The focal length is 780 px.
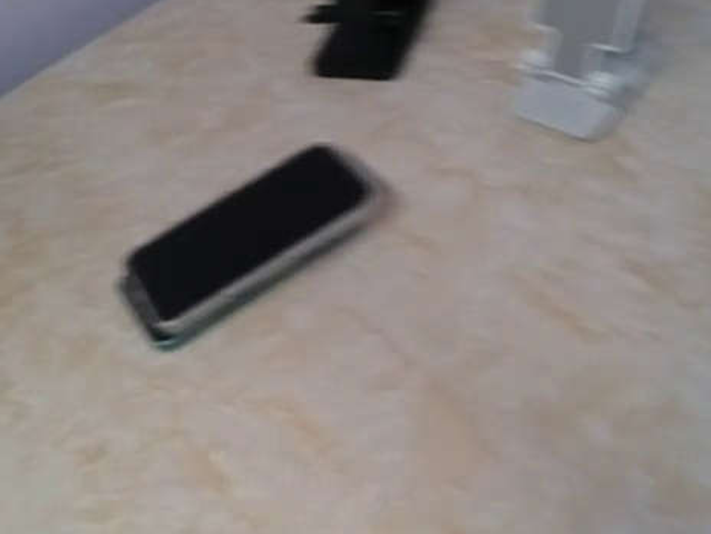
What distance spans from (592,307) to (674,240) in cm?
6.9

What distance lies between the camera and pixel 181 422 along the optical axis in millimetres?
407

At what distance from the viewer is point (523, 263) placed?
43.6 centimetres

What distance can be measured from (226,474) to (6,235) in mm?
268

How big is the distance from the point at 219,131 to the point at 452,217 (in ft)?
0.639

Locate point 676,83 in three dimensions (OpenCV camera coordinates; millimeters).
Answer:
(222, -127, 512)

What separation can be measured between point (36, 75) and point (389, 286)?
0.422 m

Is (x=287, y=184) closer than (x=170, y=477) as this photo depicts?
No

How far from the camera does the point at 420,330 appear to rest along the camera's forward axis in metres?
0.419

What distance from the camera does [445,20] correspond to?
60.2cm

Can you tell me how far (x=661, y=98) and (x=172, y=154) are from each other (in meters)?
0.343

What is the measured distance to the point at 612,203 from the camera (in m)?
0.452

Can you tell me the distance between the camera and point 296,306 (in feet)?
1.456

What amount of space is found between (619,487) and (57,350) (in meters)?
0.325

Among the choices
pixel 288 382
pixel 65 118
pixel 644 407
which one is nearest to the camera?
pixel 644 407

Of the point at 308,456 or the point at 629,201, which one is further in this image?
the point at 629,201

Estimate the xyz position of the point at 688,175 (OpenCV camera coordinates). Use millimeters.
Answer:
(204, -56, 457)

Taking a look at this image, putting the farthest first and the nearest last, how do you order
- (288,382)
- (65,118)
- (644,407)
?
1. (65,118)
2. (288,382)
3. (644,407)

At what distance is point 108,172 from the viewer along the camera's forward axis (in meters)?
0.552

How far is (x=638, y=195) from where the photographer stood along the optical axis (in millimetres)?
454

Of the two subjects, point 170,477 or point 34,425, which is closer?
point 170,477

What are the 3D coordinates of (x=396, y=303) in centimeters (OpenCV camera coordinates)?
(2.3, 2.0, 43.4)

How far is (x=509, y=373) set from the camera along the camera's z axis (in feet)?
1.287
